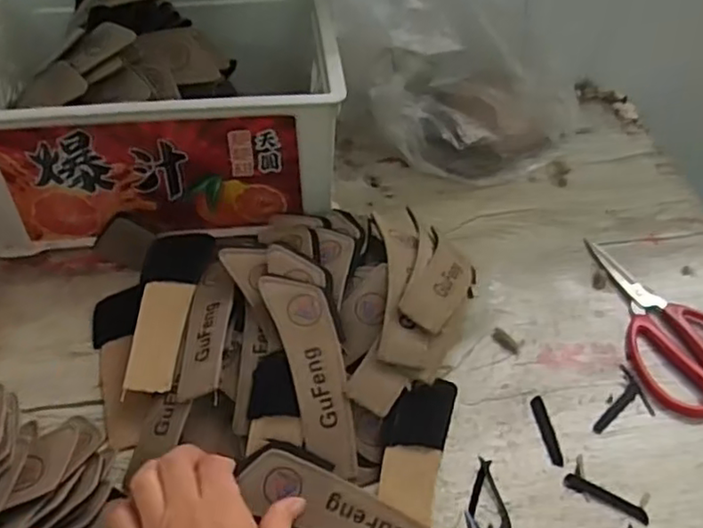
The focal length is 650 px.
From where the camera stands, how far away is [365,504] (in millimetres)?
443

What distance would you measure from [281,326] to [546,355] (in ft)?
0.74

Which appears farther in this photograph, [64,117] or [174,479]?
[64,117]

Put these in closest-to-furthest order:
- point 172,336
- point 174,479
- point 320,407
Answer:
point 174,479
point 320,407
point 172,336

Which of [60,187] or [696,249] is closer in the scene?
[60,187]

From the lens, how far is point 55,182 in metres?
0.57

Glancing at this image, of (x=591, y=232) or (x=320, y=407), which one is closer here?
(x=320, y=407)

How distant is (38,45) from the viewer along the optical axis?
67.0cm

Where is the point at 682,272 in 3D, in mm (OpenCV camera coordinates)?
(310, 8, 625)

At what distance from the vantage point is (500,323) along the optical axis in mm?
572

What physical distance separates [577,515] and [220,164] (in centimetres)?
39.4

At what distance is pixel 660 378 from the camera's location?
0.53 meters

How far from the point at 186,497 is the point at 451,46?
18.13 inches

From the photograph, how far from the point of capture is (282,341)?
1.577 feet

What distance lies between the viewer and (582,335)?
0.56 metres

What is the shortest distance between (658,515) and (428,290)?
221 millimetres

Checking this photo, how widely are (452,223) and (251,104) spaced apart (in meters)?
0.24

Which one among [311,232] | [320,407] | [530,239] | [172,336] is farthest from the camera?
[530,239]

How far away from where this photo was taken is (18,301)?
1.912ft

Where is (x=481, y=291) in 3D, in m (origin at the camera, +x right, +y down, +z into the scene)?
(0.117, 0.025, 0.596)

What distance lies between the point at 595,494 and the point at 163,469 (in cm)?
29.7

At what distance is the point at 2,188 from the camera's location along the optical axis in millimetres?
566

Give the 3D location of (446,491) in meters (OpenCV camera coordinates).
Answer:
(0.067, 0.161, 0.466)
